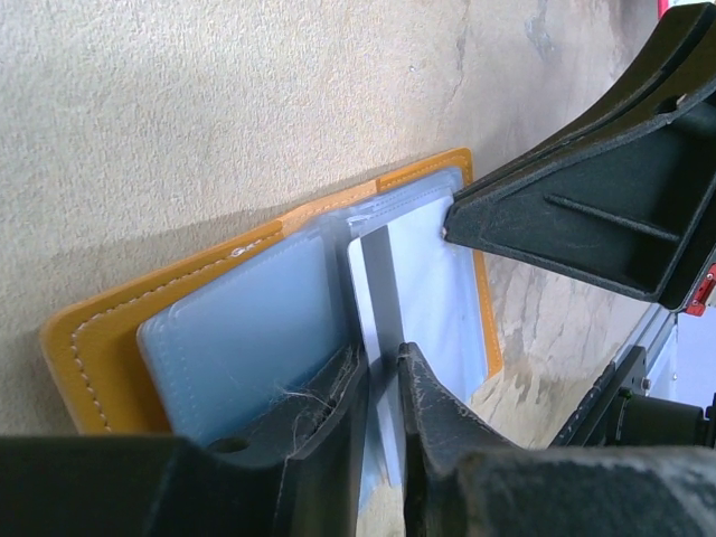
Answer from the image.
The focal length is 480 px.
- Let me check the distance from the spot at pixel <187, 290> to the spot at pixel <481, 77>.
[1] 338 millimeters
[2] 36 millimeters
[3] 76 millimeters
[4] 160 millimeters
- [4] 160 millimeters
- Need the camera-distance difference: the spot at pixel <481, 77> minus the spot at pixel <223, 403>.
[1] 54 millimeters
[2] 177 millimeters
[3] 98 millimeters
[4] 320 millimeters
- [3] 98 millimeters
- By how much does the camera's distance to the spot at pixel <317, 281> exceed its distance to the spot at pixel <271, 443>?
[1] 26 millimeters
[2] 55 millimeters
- [2] 55 millimeters
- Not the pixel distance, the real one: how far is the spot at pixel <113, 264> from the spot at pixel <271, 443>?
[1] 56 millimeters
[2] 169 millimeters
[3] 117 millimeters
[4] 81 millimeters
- [1] 56 millimeters
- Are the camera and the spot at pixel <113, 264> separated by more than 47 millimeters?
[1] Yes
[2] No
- [1] Yes
